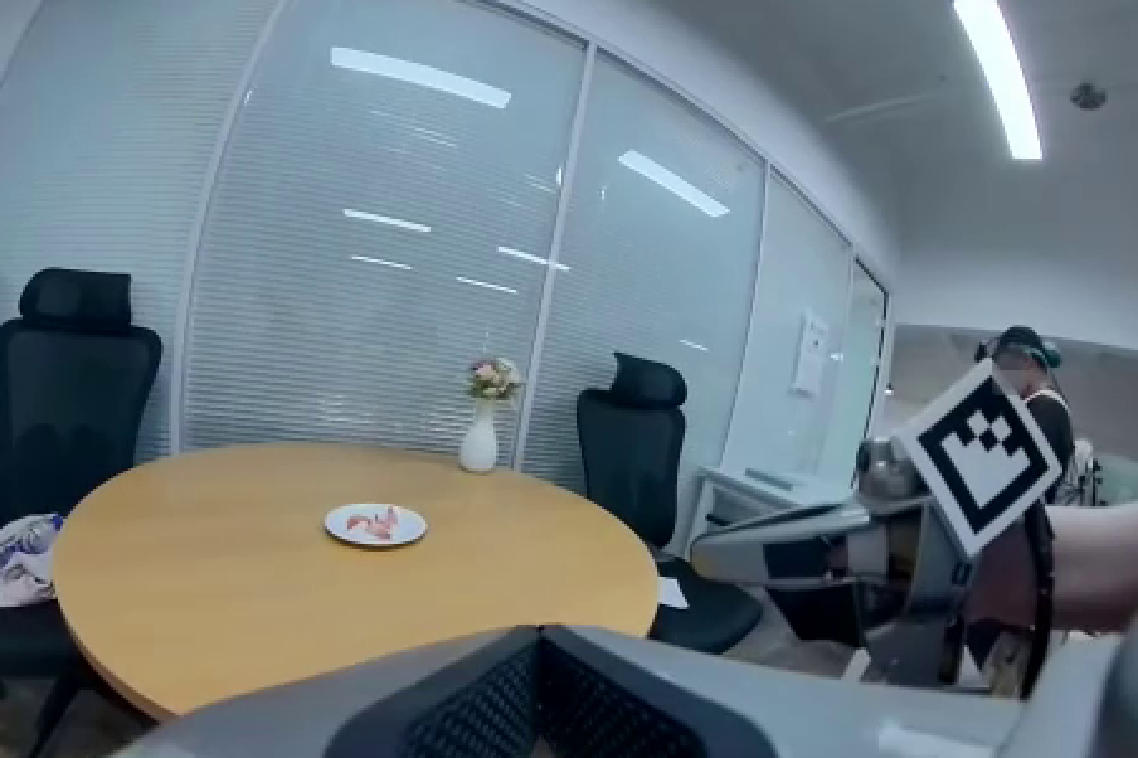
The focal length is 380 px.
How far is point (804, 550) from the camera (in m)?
0.16
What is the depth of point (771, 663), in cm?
132.7
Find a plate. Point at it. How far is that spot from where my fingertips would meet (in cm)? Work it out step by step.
Where the fingertips would meet: pixel (550, 602), depth ≈ 11.0 cm
Plate: pixel (373, 522), depth ≈ 55.9 cm
Ahead = object depth - fingertip depth = 55.9 - 11.0 = 44.9 cm
Right of the fingertips ≈ -24.2 cm
Down from the fingertips ≈ 9.4 cm
Straight-line distance = √(ahead² + right² + down²) = √(44.9² + (-24.2)² + 9.4²) = 51.9 cm
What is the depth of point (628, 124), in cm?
120.6
